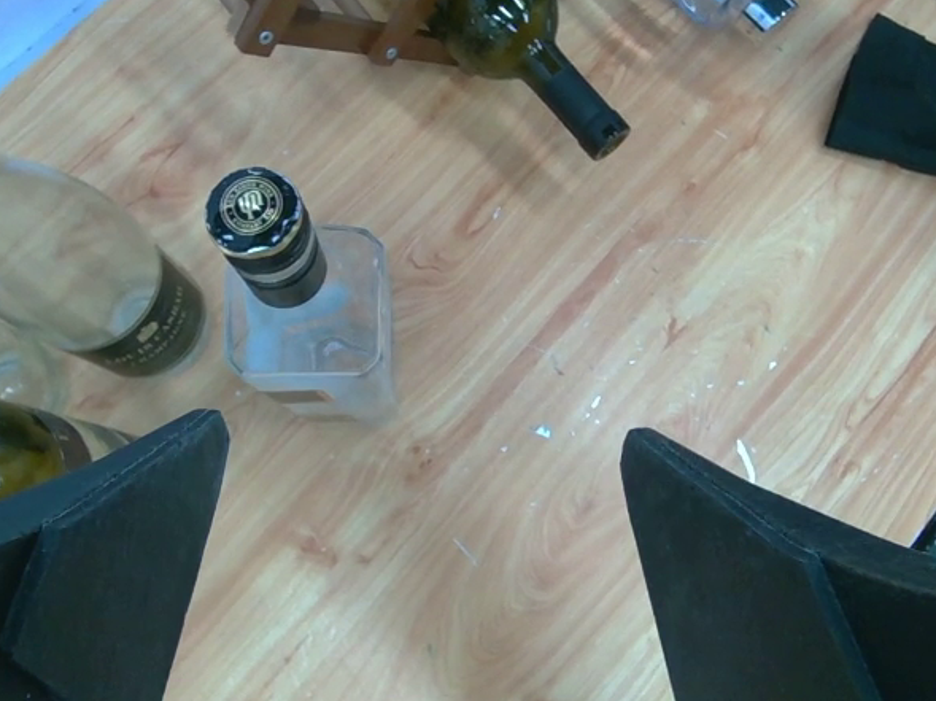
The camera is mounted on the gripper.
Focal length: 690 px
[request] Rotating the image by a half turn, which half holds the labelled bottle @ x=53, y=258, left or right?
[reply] right
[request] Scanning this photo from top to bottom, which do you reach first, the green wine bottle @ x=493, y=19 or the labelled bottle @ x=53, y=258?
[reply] the green wine bottle
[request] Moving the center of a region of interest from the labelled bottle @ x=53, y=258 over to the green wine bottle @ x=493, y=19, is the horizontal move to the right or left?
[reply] right
